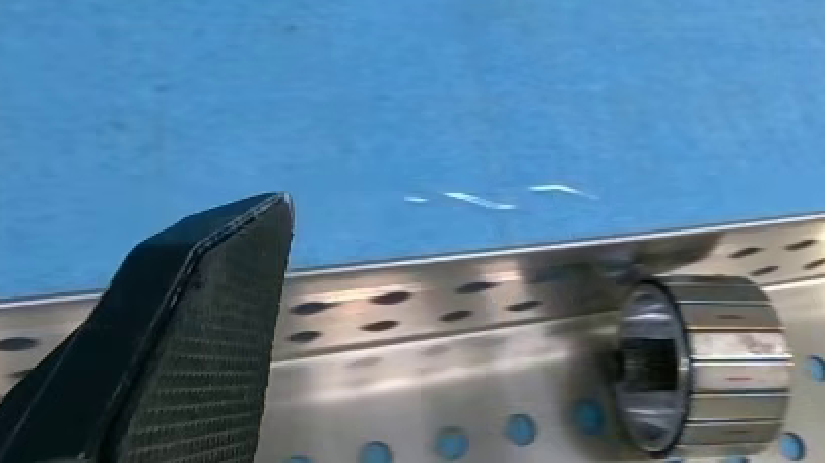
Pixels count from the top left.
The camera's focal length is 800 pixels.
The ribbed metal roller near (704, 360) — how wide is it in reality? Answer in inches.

About 1.4 in

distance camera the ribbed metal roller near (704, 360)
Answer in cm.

About 14.2 cm

